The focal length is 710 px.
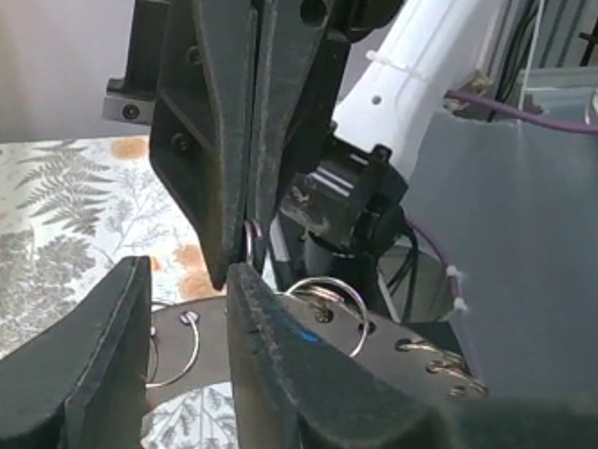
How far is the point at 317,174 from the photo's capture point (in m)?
0.515

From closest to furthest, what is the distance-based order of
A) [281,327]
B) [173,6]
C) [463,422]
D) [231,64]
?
[463,422]
[281,327]
[231,64]
[173,6]

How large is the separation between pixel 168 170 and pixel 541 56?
1059 mm

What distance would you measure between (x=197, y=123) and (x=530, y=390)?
0.439 meters

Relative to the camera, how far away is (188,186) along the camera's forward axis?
0.217m

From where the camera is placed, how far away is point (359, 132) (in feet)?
1.699

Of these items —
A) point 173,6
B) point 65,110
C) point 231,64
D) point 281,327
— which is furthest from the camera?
point 65,110

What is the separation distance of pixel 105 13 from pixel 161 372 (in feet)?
2.013

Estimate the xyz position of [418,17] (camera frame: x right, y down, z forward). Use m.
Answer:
(0.083, -0.146, 0.506)

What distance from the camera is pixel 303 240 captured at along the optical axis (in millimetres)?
642

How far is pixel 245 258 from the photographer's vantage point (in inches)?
7.09

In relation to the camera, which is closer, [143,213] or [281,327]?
[281,327]

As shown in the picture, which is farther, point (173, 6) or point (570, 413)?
point (173, 6)

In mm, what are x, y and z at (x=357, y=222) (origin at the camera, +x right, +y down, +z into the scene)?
(40, -2, 513)

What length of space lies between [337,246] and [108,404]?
0.464 m

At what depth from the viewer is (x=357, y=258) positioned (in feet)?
1.837

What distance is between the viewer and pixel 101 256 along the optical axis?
0.623 meters

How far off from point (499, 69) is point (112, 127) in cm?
44.2

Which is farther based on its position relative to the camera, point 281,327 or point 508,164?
point 508,164

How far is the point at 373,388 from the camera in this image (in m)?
0.083

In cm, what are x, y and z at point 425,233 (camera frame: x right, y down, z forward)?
(11.4, 0.8, 67.4)

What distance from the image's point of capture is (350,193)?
507 mm

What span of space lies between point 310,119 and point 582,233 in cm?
54.2
